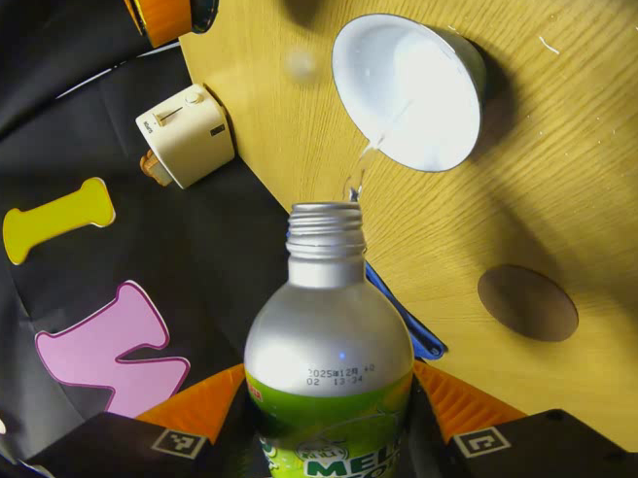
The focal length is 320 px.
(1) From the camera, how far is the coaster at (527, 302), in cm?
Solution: 20.7
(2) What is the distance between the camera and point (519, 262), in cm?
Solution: 18.9
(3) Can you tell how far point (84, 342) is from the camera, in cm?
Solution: 42.0
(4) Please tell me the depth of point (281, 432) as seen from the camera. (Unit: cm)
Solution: 8.5
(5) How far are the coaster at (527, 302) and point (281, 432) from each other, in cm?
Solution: 21.9
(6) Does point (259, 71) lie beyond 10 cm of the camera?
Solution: yes
